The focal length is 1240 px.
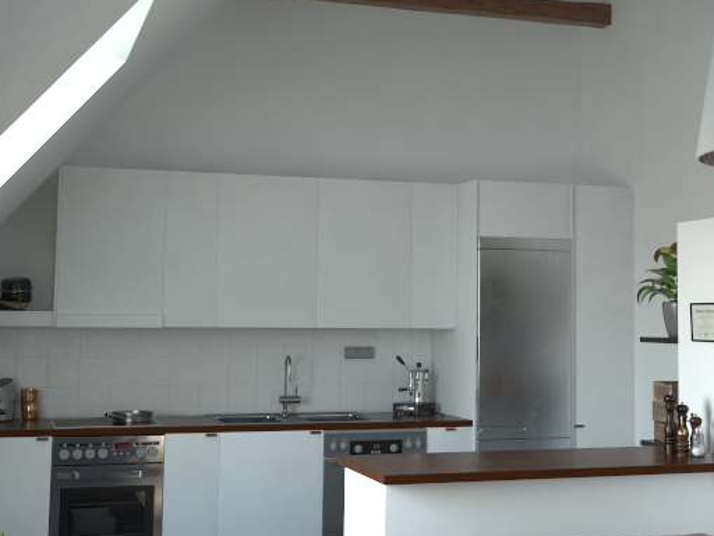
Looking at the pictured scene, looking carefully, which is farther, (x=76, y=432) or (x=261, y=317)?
(x=261, y=317)

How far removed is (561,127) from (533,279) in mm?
1442

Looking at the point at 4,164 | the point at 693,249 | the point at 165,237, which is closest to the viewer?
the point at 4,164

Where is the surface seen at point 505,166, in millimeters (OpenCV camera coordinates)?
(1010, -687, 8341)

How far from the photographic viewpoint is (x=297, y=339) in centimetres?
792

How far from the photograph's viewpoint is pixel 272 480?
7101 mm

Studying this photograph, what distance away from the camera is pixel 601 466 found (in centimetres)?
511

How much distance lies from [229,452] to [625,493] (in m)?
2.62

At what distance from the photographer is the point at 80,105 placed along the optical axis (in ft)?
17.0

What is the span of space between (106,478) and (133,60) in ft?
8.00

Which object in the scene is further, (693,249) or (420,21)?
(420,21)

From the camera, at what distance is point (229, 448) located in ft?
23.1

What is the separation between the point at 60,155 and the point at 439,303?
248 centimetres

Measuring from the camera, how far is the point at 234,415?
7.77 m

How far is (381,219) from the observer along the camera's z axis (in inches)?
300

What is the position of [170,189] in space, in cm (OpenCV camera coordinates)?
(-108, -46, 729)

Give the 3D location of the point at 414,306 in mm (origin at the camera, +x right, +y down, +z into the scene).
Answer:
(360, 235, 7652)

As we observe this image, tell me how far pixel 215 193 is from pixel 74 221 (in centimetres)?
81

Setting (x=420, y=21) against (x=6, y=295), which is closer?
(x=6, y=295)

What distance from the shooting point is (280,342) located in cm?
790

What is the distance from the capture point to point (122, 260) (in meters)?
7.21

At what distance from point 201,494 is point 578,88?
3.77m

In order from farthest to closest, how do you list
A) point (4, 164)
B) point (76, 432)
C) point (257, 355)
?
1. point (257, 355)
2. point (76, 432)
3. point (4, 164)
